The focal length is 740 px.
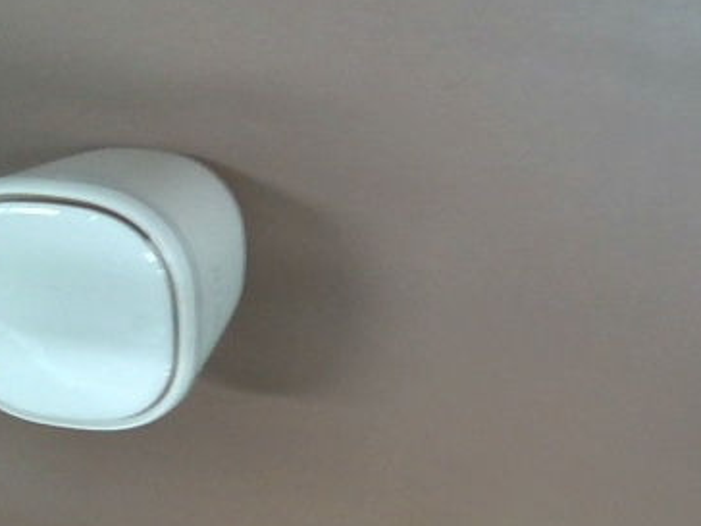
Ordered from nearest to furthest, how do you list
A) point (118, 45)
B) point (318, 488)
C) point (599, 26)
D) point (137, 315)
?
point (137, 315)
point (599, 26)
point (118, 45)
point (318, 488)

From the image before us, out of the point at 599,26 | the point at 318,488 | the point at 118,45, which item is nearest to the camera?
the point at 599,26

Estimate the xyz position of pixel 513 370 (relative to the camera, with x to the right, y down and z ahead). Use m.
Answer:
(0.110, 0.073, 0.492)

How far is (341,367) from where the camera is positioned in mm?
507

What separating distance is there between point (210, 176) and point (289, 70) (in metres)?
0.079

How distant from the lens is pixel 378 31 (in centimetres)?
44.0

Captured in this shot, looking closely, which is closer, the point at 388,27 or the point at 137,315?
the point at 137,315

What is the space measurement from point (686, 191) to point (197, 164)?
297mm

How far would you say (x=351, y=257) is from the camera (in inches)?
19.00

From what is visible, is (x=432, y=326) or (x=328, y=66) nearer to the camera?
(x=328, y=66)

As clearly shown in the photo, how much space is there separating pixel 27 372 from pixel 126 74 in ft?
0.629

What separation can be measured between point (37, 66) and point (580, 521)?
0.474m

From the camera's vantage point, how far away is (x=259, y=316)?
503 mm

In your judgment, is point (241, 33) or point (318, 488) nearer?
point (241, 33)

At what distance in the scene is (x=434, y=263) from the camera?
0.477 meters

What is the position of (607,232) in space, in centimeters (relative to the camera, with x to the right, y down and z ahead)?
(16.0, -1.9, 45.7)

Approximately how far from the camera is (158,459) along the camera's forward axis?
0.548m

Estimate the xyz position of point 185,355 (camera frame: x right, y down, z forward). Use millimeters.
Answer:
(-82, 47, 373)

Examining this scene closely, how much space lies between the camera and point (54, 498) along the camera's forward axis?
0.570m

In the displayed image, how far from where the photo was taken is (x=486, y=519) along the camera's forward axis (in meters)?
0.530

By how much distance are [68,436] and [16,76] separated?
254 millimetres

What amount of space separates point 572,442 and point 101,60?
0.393 m

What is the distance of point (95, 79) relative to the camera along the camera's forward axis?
18.42 inches
